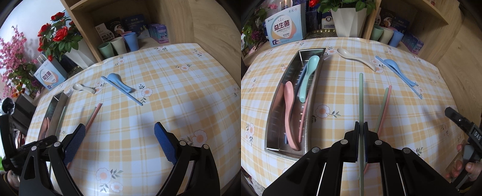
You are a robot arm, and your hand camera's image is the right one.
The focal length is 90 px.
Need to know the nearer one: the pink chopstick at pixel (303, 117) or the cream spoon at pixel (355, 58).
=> Should be the pink chopstick.
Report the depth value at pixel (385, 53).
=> It's roughly 14.1 inches from the lens.
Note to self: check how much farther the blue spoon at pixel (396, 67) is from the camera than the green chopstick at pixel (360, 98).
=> Just about 5.4 inches.
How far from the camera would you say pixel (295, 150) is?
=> It's about 4.7 inches away.
